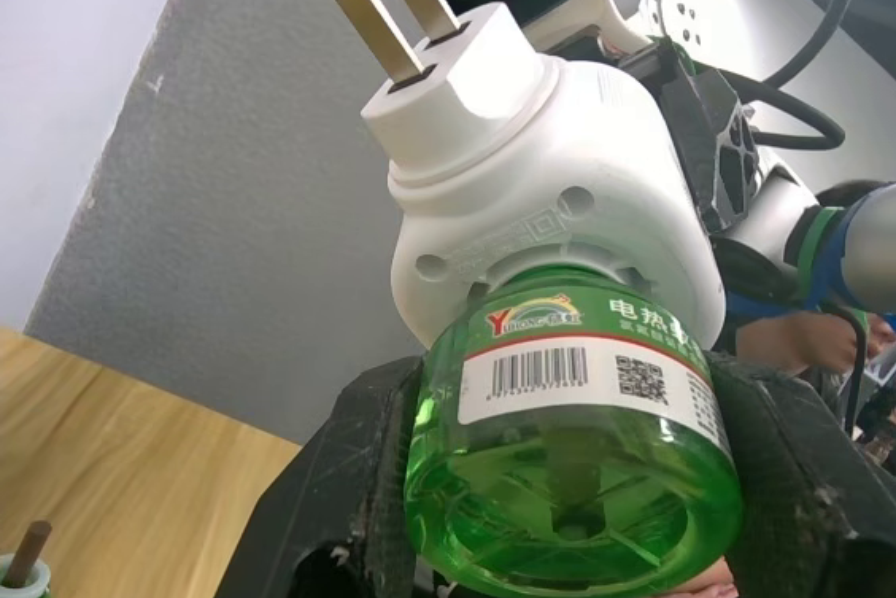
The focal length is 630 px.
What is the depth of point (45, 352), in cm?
42.7
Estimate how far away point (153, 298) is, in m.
0.648
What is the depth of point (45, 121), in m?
0.446
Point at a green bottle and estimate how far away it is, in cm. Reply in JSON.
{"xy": [569, 474], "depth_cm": 7.0}
